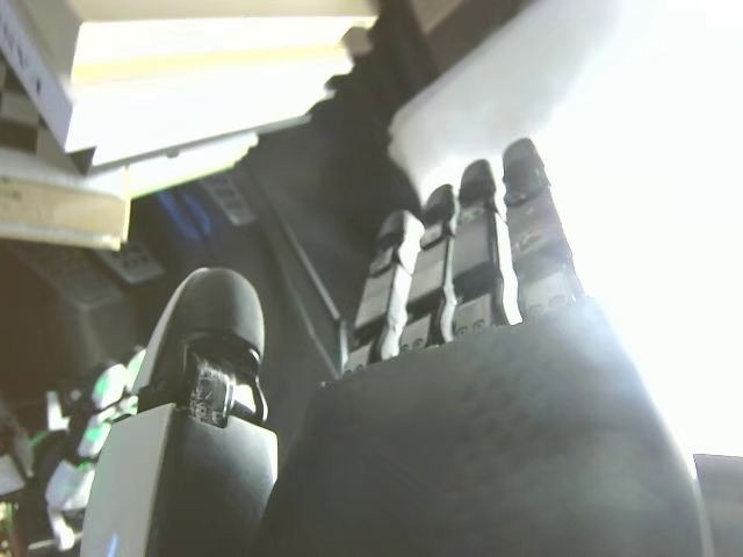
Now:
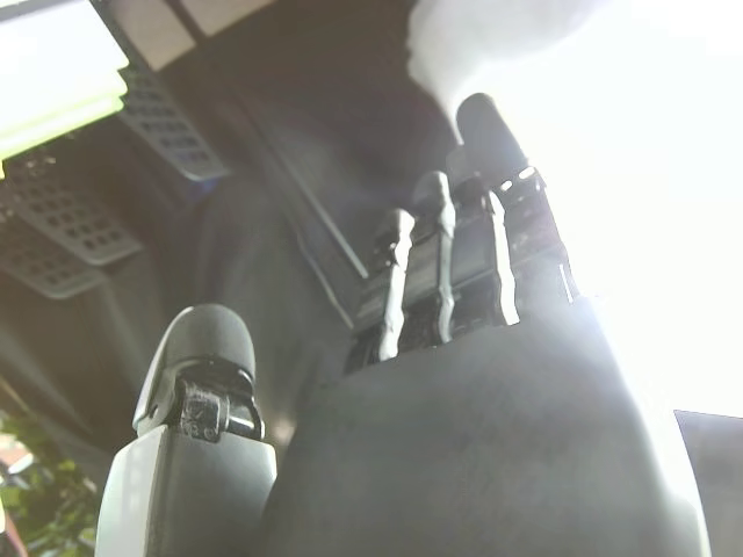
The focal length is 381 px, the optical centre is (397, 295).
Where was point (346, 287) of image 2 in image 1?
[317, 322]
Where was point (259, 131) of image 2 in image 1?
[255, 182]
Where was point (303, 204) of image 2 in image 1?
[287, 247]
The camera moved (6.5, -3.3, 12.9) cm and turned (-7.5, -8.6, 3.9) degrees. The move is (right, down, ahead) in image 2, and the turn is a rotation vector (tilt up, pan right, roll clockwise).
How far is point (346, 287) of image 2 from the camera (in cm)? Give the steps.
Same point in image 1: (317, 322)
Lens distortion: small
With the camera's turn undone = (317, 322) rotated by (7.5, 8.6, -3.9) degrees = (376, 275)
Parallax in x = 376 - 346 = 30 px
Pixels from centre = 376 - 397 = -21 px
Depth = (focal length · move right - pixels from centre · move ahead) / parallax = (381 · 6.5 - (-21) · 12.9) / 30 = (2476.5 - (-270.9)) / 30 = 2747.4 / 30 = 91.6 cm
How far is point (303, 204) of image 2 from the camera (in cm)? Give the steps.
Same point in image 1: (287, 247)
Lens distortion: small
With the camera's turn undone = (287, 247) rotated by (7.5, 8.6, -3.9) degrees = (340, 203)
Parallax in x = 340 - 303 = 37 px
Pixels from centre = 340 - 397 = -57 px
Depth = (focal length · move right - pixels from centre · move ahead) / parallax = (381 · 6.5 - (-57) · 12.9) / 37 = (2476.5 - (-735.3)) / 37 = 3211.8 / 37 = 86.8 cm
